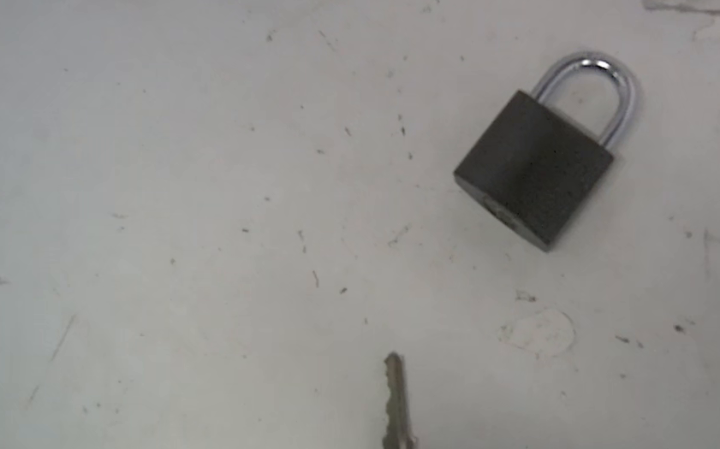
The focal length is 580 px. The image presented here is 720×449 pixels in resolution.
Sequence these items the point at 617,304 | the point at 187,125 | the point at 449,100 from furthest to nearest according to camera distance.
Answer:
the point at 187,125, the point at 449,100, the point at 617,304

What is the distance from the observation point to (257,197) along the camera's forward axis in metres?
0.178

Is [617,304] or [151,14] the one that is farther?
[151,14]

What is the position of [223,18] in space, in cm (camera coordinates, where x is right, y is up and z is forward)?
(-4.3, 6.2, 20.1)

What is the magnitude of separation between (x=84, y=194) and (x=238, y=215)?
5.3 centimetres

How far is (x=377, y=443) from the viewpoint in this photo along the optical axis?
0.147 m

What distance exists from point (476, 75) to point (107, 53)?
0.123m

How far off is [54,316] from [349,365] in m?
0.093

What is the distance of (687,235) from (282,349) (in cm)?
11.2

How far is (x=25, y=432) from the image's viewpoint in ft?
0.578

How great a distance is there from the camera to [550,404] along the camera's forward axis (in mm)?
138

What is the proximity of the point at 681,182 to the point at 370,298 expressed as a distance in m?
0.088

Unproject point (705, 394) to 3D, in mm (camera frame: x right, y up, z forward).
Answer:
(84, -39, 128)

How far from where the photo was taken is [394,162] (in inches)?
6.67

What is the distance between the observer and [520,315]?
0.480 ft

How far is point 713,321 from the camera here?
0.133 meters

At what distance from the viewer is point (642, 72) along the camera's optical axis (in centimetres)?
15.7

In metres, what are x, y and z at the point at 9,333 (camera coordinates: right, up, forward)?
(-0.104, -0.032, 0.188)

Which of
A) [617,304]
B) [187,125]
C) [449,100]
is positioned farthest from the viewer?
[187,125]

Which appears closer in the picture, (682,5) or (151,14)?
(682,5)

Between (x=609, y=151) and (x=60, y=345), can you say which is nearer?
(x=609, y=151)

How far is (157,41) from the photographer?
0.206 metres
